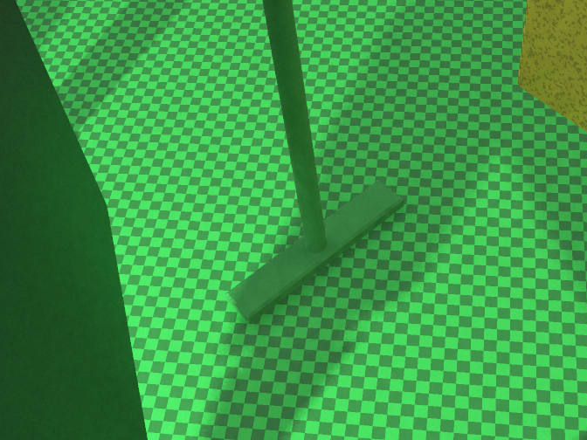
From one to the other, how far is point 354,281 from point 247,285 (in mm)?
82

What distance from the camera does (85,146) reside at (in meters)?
0.835

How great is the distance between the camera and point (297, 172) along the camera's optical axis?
64.6 centimetres

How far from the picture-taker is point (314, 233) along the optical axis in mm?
702

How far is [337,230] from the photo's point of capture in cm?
73.3

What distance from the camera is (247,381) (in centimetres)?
67.6

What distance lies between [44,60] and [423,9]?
0.370m

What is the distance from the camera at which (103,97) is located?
86.9 cm

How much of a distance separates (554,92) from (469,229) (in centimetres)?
36.3

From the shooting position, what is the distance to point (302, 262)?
719 mm

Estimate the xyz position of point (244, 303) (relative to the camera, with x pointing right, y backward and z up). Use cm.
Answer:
(-3.7, -70.2, -6.3)

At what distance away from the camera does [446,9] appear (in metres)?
0.891

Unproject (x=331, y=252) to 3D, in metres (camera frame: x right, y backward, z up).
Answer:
(0.030, -0.722, -0.025)

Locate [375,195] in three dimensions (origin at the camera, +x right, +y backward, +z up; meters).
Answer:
(0.066, -0.749, 0.019)

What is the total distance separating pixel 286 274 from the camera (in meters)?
0.714

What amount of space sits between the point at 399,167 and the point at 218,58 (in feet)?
0.719
